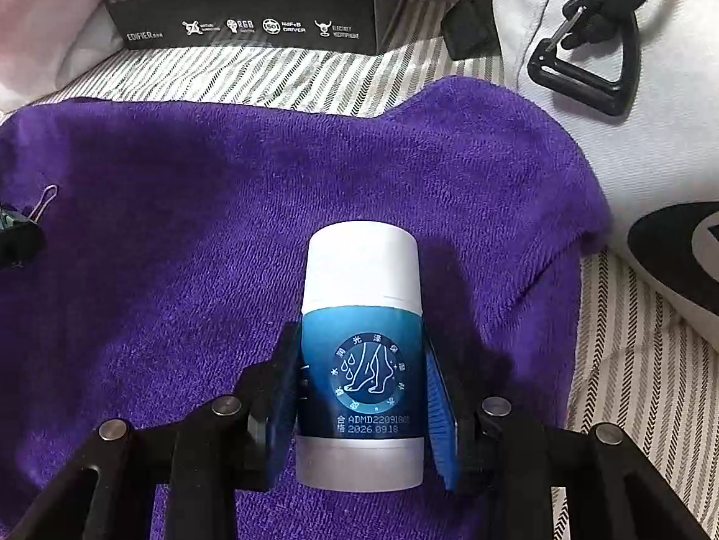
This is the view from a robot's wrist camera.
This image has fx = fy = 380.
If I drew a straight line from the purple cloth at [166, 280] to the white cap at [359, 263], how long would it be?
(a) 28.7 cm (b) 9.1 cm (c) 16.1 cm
b
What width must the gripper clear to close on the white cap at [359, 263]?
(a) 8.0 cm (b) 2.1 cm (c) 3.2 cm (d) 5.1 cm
c
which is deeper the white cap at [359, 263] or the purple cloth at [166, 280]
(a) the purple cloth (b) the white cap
a
